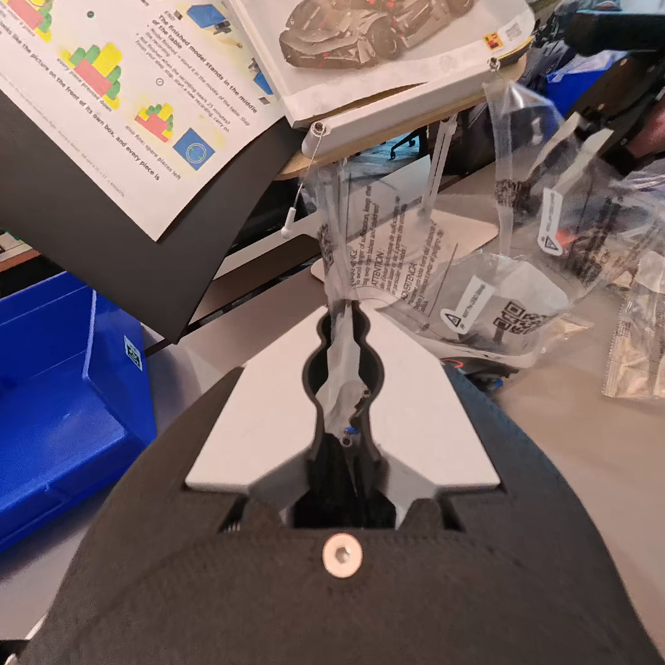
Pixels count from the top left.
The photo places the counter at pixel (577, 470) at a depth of 19 cm.
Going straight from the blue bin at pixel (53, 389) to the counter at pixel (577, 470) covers 55 cm.
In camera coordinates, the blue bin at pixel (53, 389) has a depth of 41 cm.
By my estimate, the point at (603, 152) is 32 cm from the camera.
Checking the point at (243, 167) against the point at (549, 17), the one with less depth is the point at (243, 167).
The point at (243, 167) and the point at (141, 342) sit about 28 cm from each other.
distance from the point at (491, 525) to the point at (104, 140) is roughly 38 cm
